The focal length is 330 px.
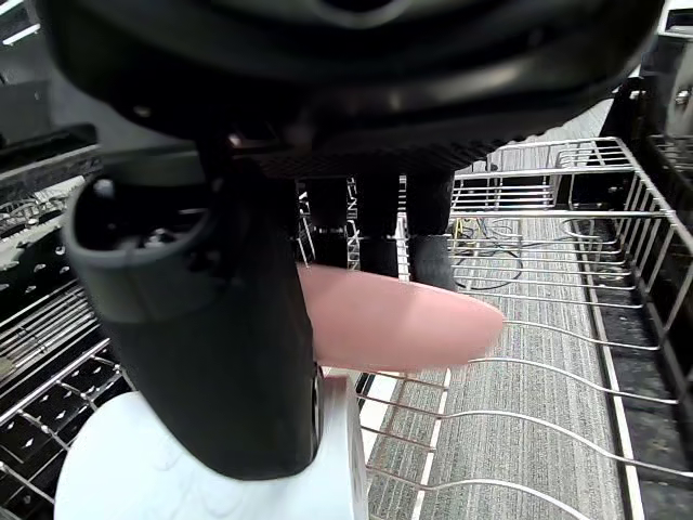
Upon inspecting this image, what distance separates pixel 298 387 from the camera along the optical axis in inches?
2.68

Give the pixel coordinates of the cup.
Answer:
(119, 477)

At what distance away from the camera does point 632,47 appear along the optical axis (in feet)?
0.160

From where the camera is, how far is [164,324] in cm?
4.9

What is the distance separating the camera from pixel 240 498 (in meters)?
0.089

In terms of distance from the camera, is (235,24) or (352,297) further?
(352,297)

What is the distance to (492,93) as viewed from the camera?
0.174 ft

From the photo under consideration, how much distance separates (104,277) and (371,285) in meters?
0.059

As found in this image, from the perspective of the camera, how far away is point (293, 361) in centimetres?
6.6

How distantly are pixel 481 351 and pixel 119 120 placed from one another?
102 mm

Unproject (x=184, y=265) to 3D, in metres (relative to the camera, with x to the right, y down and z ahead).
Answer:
(-0.024, 0.000, 0.047)

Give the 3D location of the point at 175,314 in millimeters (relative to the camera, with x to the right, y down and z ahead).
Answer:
(-27, 7, 49)

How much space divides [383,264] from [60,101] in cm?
10.1

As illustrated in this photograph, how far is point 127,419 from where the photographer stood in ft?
0.364

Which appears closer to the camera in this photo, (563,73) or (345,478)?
(563,73)

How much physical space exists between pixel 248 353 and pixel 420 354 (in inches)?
2.03

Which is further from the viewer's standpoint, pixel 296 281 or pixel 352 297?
pixel 352 297

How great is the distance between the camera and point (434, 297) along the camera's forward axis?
0.090 metres
